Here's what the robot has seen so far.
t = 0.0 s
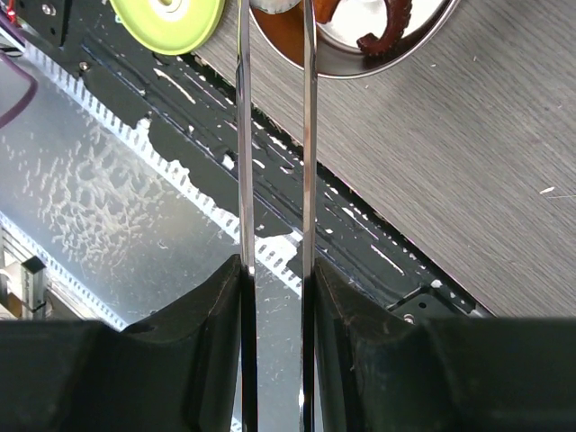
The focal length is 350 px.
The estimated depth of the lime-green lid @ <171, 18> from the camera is 0.275 m.
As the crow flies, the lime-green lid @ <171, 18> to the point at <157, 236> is 0.250 m.
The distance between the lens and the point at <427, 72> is 0.227 m.
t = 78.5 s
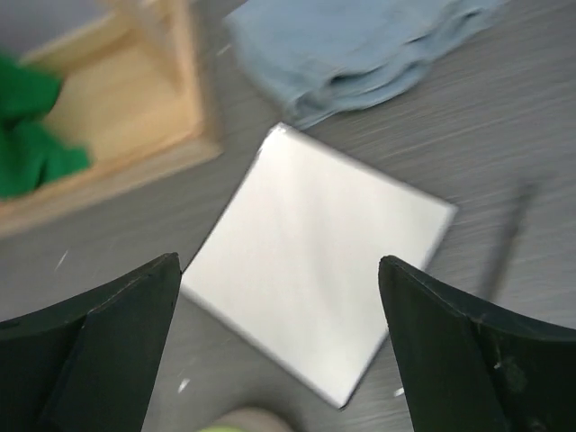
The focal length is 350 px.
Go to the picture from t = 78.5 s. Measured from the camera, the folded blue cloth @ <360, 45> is 0.392 m away.
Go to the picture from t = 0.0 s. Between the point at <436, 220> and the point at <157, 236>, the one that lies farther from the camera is the point at <157, 236>.
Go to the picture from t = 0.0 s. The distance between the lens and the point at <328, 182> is 0.300 m.
